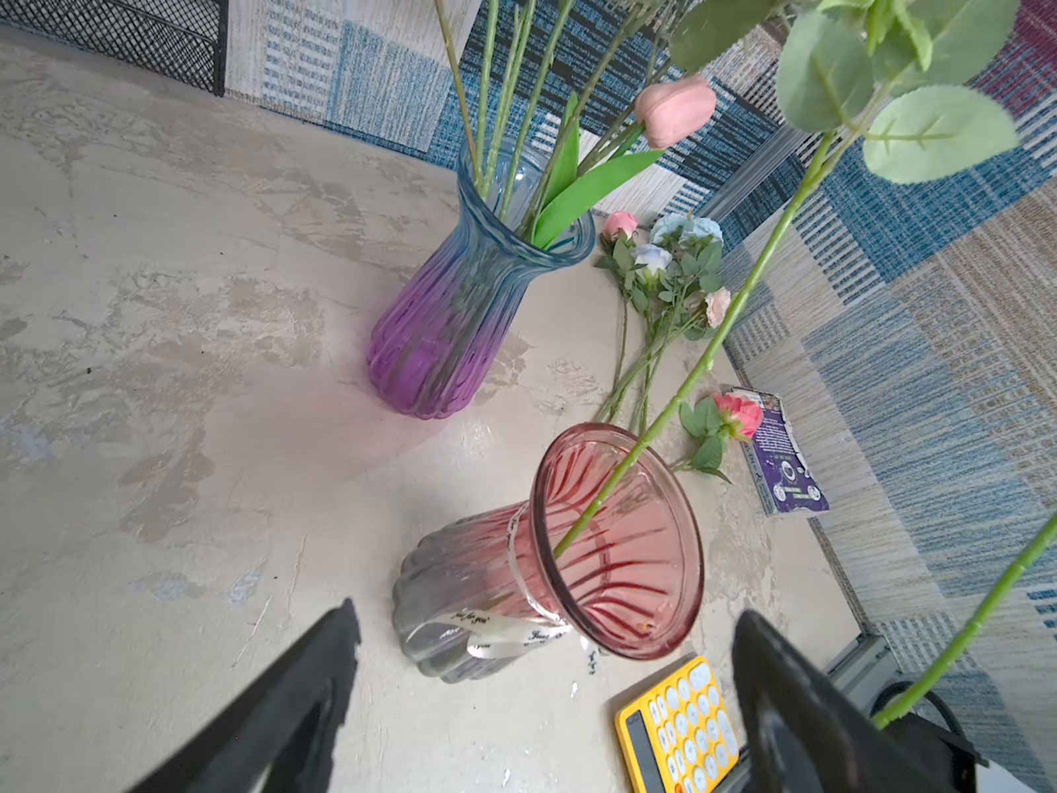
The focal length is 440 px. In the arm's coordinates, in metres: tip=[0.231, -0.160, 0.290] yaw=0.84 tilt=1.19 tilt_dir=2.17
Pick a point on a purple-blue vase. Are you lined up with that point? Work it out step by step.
Purple-blue vase: at (440, 332)
Spot straight below the gripper: (313, 715)
Error right in the image ≈ 0.008 m
Error up in the image ≈ 0.219 m
Image right, in the arm's axes = (cos(yaw), sin(yaw)) = (cos(0.84), sin(0.84)) = (0.667, 0.745)
Image up, in the arm's axes = (-sin(yaw), cos(yaw)) = (-0.745, 0.667)
Move = error right × image right + error up × image up = 0.008 × (0.667, 0.745) + 0.219 × (-0.745, 0.667) = (-0.158, 0.152) m
Target = tip + move = (0.231, -0.160) + (-0.158, 0.152) = (0.073, -0.008) m
Distance to move = √((-0.158)² + 0.152²) = 0.219 m
Lined up (within 0.02 m)? 0.219 ≥ 0.02, so no
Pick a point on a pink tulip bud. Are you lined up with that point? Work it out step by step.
Pink tulip bud: at (674, 106)
Spot straight below the gripper: (313, 715)
Error right in the image ≈ 0.069 m
Error up in the image ≈ 0.260 m
Image right, in the arm's axes = (cos(yaw), sin(yaw)) = (cos(0.84), sin(0.84)) = (0.667, 0.745)
Image up, in the arm's axes = (-sin(yaw), cos(yaw)) = (-0.745, 0.667)
Move = error right × image right + error up × image up = 0.069 × (0.667, 0.745) + 0.260 × (-0.745, 0.667) = (-0.148, 0.225) m
Target = tip + move = (0.231, -0.160) + (-0.148, 0.225) = (0.083, 0.065) m
Distance to move = √((-0.148)² + 0.225²) = 0.269 m
Lined up (within 0.02 m)? 0.269 ≥ 0.02, so no
